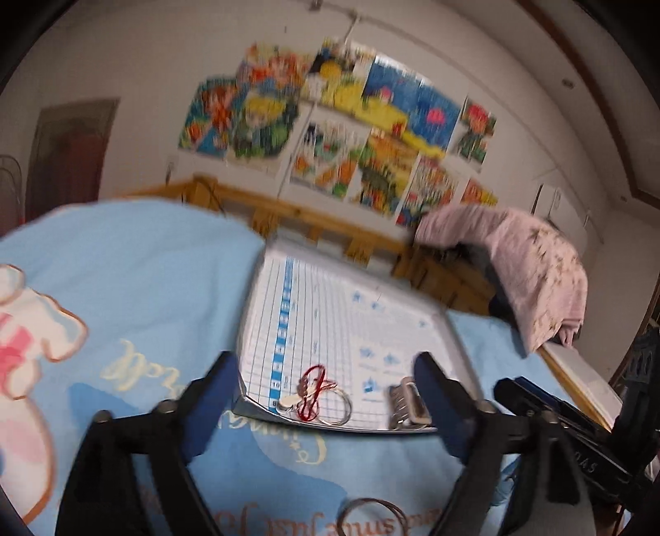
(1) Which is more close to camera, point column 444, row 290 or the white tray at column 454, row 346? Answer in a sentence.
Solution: It looks like the white tray at column 454, row 346 is nearer.
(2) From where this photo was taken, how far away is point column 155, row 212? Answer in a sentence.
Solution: It's roughly 29.7 centimeters from the lens.
